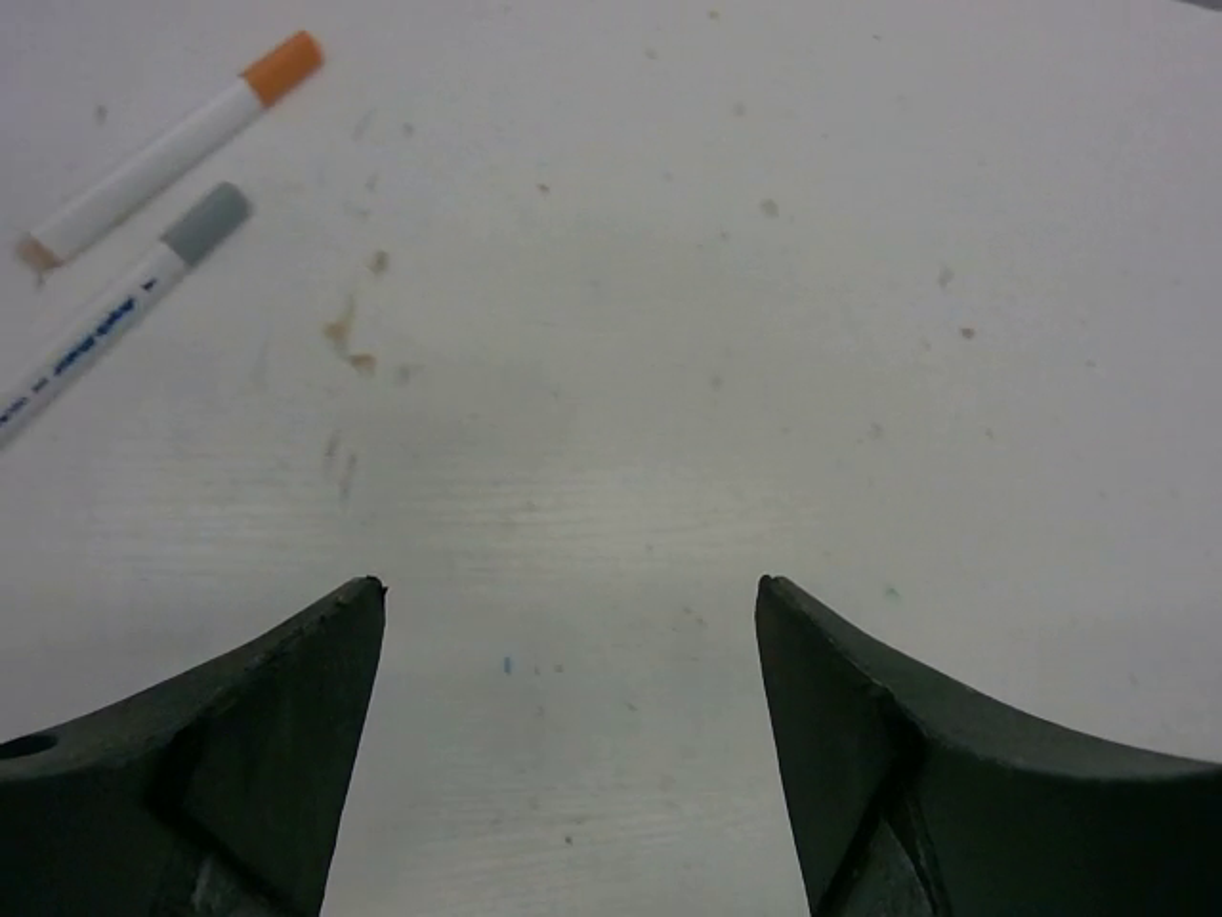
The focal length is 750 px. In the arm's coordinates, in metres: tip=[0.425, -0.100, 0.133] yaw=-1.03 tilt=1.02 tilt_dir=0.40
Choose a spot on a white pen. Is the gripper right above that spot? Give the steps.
White pen: at (218, 214)
Going straight down, the gripper lands at: (513, 587)
Offset right in the picture ≈ -0.106 m
Offset up in the picture ≈ 0.125 m
Picture right, in the arm's axes = (cos(yaw), sin(yaw)) = (cos(-1.03), sin(-1.03)) = (0.515, -0.857)
Picture up, in the arm's axes = (-sin(yaw), cos(yaw)) = (0.857, 0.515)
Move = offset right * picture right + offset up * picture up = -0.106 * (0.515, -0.857) + 0.125 * (0.857, 0.515) = (0.053, 0.155) m
New position = tip + move = (0.425, -0.100) + (0.053, 0.155) = (0.478, 0.055) m
Length of the move = sqrt(0.053^2 + 0.155^2) = 0.164 m
Lined up (within 0.02 m)? 0.164 >= 0.02, so no
